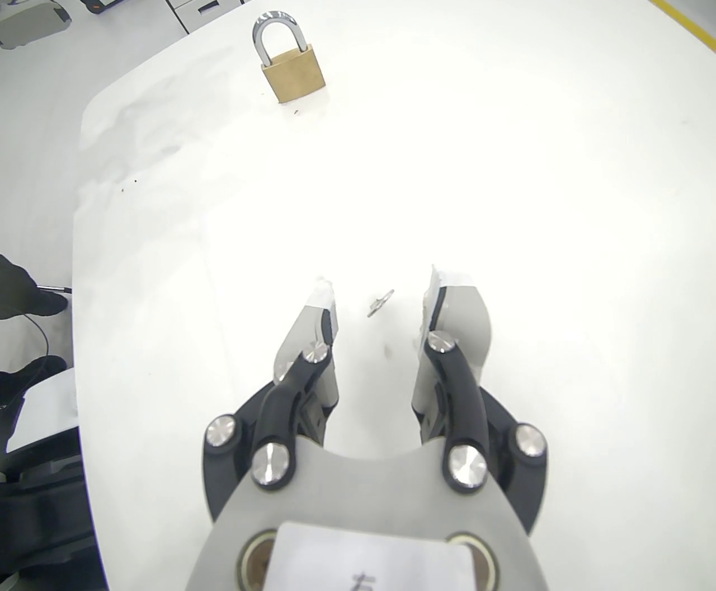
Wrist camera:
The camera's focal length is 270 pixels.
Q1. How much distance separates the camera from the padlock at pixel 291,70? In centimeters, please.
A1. From the viewpoint of this photo, the padlock at pixel 291,70 is 21.3 cm away.

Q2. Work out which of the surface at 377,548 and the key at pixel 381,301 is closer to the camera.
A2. Between the surface at 377,548 and the key at pixel 381,301, the one more in the foreground is the surface at 377,548.

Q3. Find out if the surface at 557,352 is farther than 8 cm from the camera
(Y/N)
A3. Y

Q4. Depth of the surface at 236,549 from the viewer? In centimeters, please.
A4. From the viewpoint of this photo, the surface at 236,549 is 4.8 cm away.

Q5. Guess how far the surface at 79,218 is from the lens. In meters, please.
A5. The range from the camera to the surface at 79,218 is 0.254 m.

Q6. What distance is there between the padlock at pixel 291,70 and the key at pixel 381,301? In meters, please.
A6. Taking depth into account, the padlock at pixel 291,70 and the key at pixel 381,301 are 0.208 m apart.

